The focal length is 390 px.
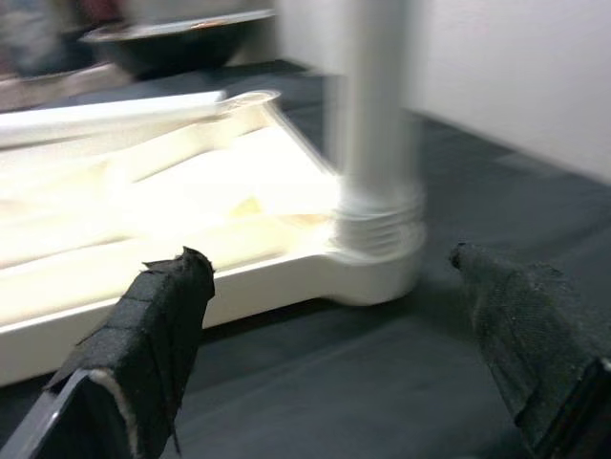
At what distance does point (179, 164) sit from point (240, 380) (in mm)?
273

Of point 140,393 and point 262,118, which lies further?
point 262,118

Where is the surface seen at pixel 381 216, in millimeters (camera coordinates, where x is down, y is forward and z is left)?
(-8, 229, -44)

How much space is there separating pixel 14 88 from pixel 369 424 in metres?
1.322

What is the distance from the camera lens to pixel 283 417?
193 millimetres

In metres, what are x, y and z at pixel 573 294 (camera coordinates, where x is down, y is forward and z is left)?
(0.012, 0.070, -0.049)

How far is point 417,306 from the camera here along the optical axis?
247 mm

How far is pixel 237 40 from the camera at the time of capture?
0.928 metres

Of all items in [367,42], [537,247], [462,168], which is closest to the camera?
[367,42]

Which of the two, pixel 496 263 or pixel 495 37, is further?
pixel 495 37

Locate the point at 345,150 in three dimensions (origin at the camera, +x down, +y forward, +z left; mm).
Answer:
(-46, 221, -21)

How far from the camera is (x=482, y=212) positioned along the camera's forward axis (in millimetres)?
338

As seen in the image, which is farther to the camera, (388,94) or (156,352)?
(388,94)

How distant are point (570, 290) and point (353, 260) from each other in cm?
17.3

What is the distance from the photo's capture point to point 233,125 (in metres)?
0.493

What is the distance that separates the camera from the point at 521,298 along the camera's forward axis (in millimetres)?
75

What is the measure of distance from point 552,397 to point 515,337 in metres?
0.013

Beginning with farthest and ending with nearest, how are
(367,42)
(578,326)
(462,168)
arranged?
(462,168) → (367,42) → (578,326)

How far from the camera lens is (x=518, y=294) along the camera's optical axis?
0.077 m

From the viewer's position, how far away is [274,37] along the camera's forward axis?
3.205ft

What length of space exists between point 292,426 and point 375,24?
19.7 cm

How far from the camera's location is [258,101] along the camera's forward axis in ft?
1.697
